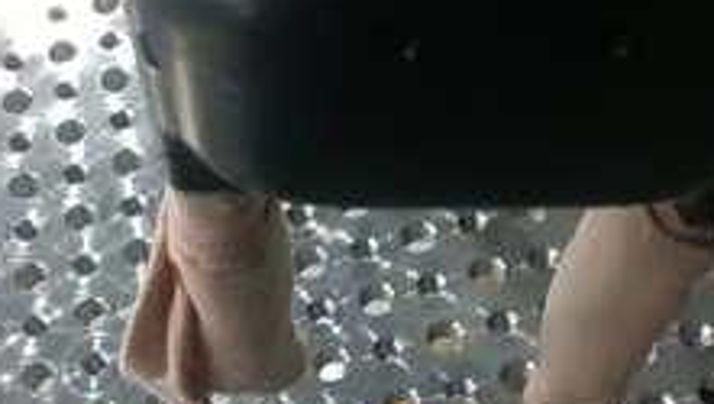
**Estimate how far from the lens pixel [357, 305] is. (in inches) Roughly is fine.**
I'd say 10 in.

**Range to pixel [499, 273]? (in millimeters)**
Pixel [499, 273] sits about 243 mm away.

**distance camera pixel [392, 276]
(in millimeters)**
Around 245 mm.

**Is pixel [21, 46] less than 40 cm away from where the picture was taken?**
Yes.

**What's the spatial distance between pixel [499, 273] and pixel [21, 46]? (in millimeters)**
About 156 mm, straight-line.

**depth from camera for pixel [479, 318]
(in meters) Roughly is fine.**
Roughly 0.24 m.

